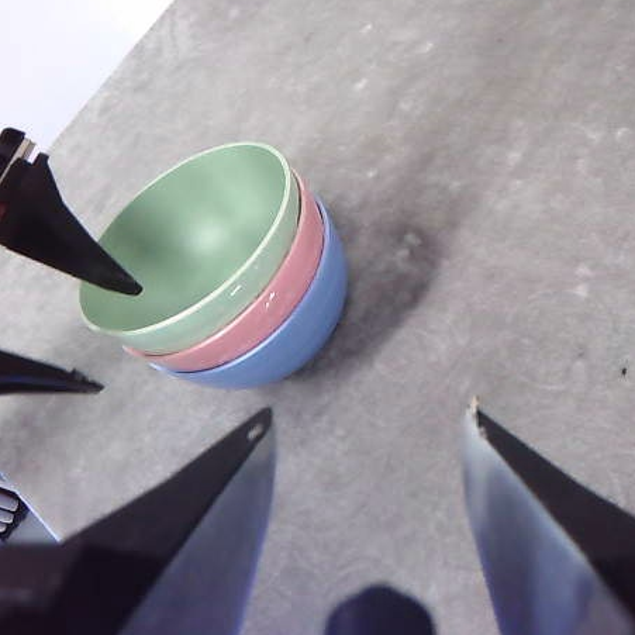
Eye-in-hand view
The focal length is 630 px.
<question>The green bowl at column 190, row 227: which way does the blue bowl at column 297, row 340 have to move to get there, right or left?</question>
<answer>Left</answer>
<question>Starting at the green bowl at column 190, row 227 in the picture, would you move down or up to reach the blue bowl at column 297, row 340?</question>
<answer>Down</answer>
